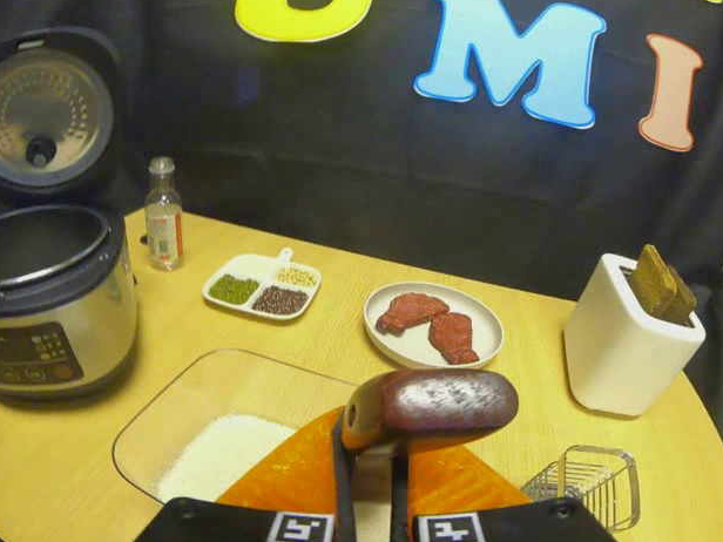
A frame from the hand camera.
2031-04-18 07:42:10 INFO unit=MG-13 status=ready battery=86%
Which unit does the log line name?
MG-13
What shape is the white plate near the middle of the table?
Round
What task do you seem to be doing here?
Handling a kitchen item, perhaps preparing food
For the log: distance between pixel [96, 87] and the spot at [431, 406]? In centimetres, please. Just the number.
43.1
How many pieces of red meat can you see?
There are two pieces of red meat.
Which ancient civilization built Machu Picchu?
Machu Picchu was built by the Inca civilization.
